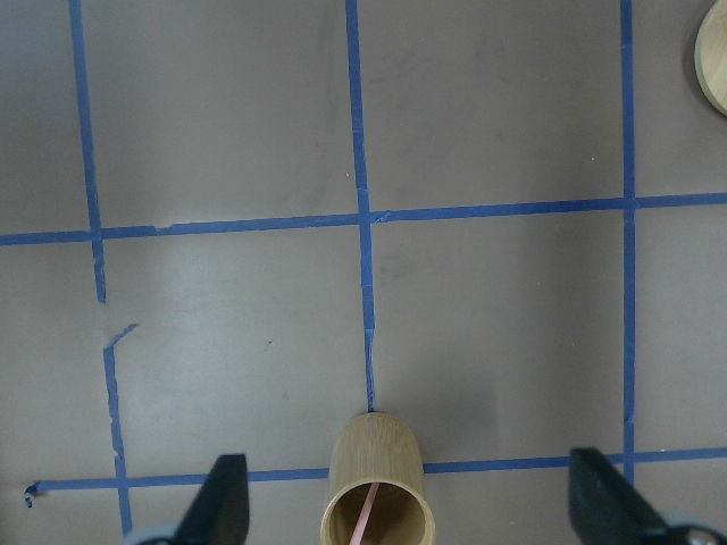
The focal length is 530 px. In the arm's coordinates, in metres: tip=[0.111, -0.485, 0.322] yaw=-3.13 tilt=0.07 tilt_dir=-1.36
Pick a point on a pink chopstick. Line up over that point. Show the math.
Pink chopstick: at (365, 516)
Going straight down, the gripper lands at: (385, 320)
Gap right in the image: about -0.020 m
Gap up in the image: about -0.145 m
Image right, in the arm's axes = (cos(yaw), sin(yaw)) = (cos(-3.13), sin(-3.13)) = (-1.000, -0.012)
Image up, in the arm's axes = (-sin(yaw), cos(yaw)) = (0.012, -1.000)
Move = gap right * image right + gap up * image up = -0.020 * (-1.000, -0.012) + (-0.145) * (0.012, -1.000) = (0.018, 0.145) m
Target = tip + move = (0.111, -0.485) + (0.018, 0.145) = (0.129, -0.340) m
Length of the move = sqrt(0.018^2 + 0.145^2) = 0.146 m
Lined up already (within 0.02 m)? 0.146 >= 0.02, so no
